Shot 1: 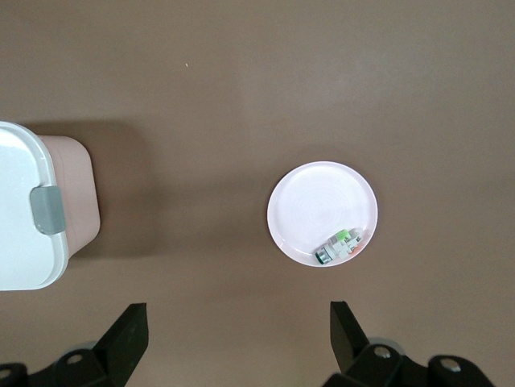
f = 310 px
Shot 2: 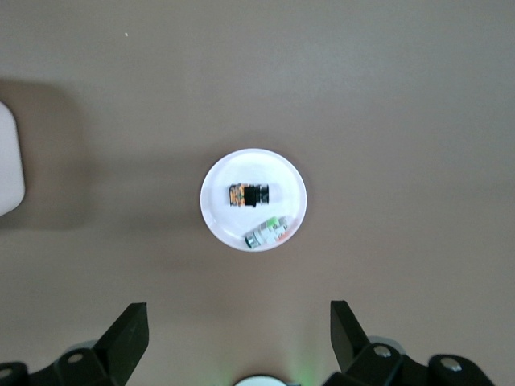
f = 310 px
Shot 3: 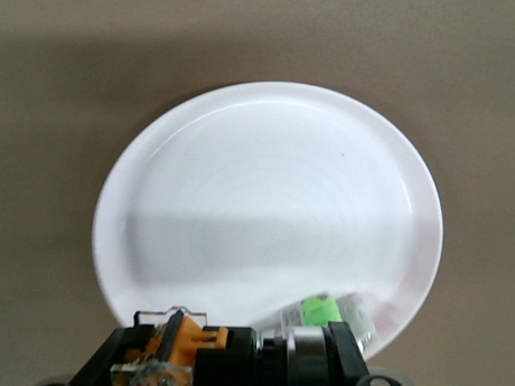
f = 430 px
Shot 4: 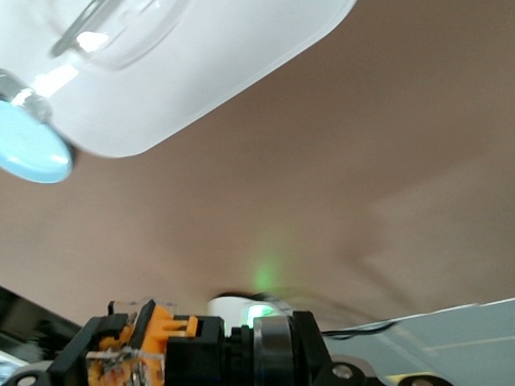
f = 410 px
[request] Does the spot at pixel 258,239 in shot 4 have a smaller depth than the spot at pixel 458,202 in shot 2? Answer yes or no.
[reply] No
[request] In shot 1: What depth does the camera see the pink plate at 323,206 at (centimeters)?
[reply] 54.0
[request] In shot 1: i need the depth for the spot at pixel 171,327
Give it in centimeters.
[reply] 61.7
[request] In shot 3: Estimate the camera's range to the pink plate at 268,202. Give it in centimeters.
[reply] 23.6
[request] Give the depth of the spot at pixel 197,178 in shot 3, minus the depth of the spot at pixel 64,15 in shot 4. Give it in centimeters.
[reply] -7.5
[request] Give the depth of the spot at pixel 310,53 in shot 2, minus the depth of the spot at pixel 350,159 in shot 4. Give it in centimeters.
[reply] -7.7
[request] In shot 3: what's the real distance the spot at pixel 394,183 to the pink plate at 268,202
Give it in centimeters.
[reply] 6.9
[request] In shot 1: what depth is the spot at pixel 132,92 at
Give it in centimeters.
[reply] 52.9
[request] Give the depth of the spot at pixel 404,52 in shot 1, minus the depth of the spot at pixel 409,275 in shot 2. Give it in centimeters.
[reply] -11.8
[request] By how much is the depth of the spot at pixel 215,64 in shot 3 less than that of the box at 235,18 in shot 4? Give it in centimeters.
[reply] 7.5
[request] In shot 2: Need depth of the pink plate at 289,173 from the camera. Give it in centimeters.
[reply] 54.1
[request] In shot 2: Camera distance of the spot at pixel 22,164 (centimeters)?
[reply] 53.8
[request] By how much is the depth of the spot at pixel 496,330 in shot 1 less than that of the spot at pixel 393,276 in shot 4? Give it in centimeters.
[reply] 20.5
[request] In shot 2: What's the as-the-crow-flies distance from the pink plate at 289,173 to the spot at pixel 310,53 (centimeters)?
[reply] 19.8
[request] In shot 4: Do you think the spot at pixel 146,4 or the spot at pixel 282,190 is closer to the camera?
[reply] spot at pixel 146,4
